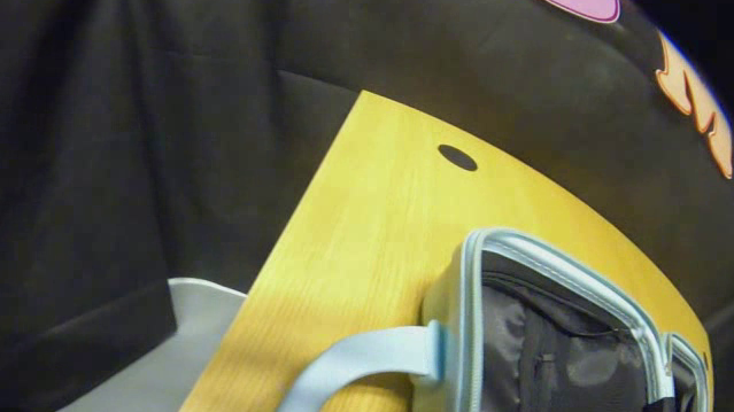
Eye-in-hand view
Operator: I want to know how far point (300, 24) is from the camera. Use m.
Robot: 0.517 metres
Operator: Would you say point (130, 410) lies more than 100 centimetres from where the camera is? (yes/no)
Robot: No
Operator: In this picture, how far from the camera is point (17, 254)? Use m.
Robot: 0.346 metres
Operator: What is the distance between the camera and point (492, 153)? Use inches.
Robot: 21.6 inches
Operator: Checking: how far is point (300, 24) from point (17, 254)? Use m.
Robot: 0.591 metres
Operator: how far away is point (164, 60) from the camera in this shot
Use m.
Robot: 0.495 metres
